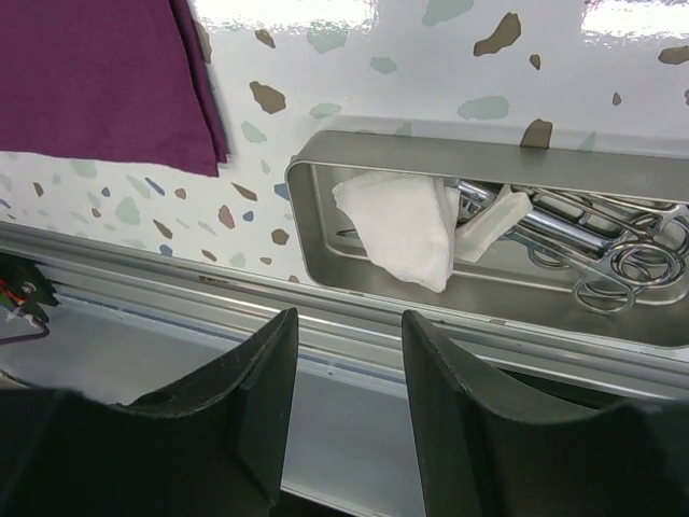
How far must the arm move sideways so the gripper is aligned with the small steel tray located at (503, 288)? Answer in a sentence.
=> The TCP must translate sideways to align with the small steel tray located at (503, 288), by 88 mm to the right.
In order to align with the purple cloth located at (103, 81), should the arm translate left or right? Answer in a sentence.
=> In the photo, the purple cloth located at (103, 81) is found to the left of the gripper.
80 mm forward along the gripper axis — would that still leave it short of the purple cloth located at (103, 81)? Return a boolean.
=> true
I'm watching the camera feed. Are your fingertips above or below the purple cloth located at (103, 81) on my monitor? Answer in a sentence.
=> The fingertips appear below the purple cloth located at (103, 81) in the photo.
